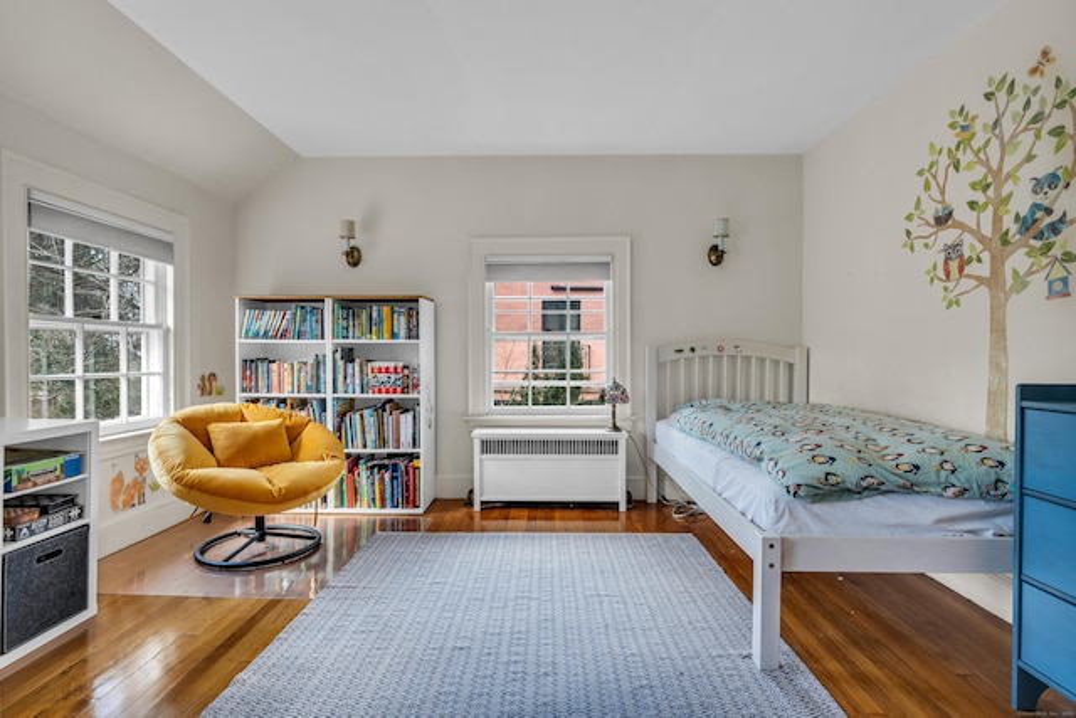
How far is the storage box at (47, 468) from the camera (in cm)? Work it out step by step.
Edges: (4, 470), (82, 472)
Real size ≈ 28.5 cm
Size in pixels = √((82 − 4)² + (472 − 470)²) = 78 px
Focal length ≈ 540 px
Distance = focal length × real size ÷ size in pixels = 540 × 28.5 ÷ 78 = 197.3 cm
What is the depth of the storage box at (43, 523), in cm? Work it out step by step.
Edges: (5, 520), (81, 518)
Real size ≈ 27.0 cm
Size in pixels = √((81 − 5)² + (520 − 518)²) = 76 px
Distance = focal length × real size ÷ size in pixels = 540 × 27.0 ÷ 76 = 191.8 cm
